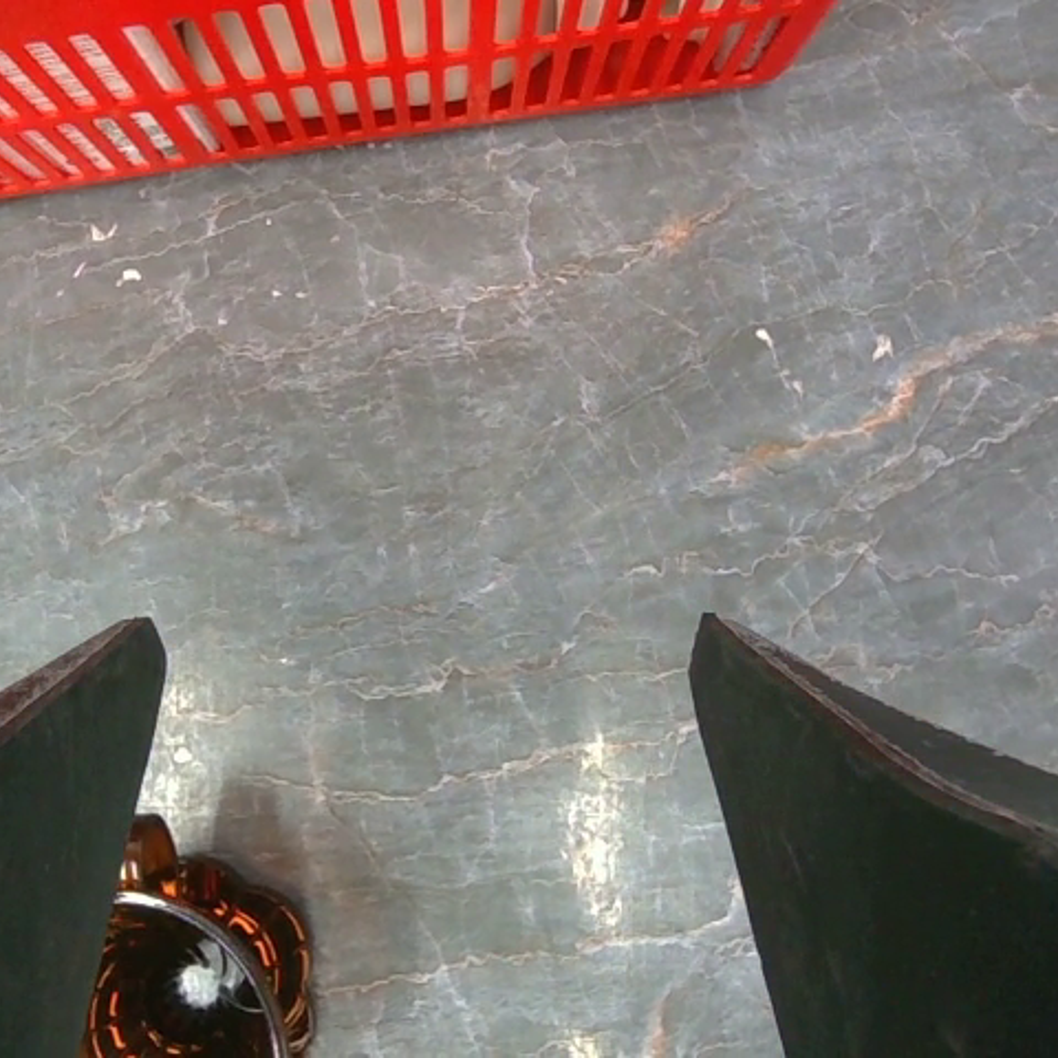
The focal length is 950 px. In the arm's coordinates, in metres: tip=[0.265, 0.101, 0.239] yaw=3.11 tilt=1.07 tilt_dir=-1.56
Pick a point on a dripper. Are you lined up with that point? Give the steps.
Dripper: at (195, 975)
Where the gripper would land if lowered vertically: (476, 682)
Gap right in the image ≈ -0.110 m
Gap up in the image ≈ -0.111 m
Image right, in the arm's axes = (cos(yaw), sin(yaw)) = (cos(3.11), sin(3.11)) = (-1.000, 0.032)
Image up, in the arm's axes = (-sin(yaw), cos(yaw)) = (-0.032, -1.000)
Move = gap right * image right + gap up * image up = -0.110 * (-1.000, 0.032) + (-0.111) * (-0.032, -1.000) = (0.114, 0.107) m
New position = tip + move = (0.265, 0.101) + (0.114, 0.107) = (0.379, 0.208) m
Length of the move = sqrt(0.114^2 + 0.107^2) = 0.156 m
Lined up (within 0.02 m)? 0.156 >= 0.02, so no
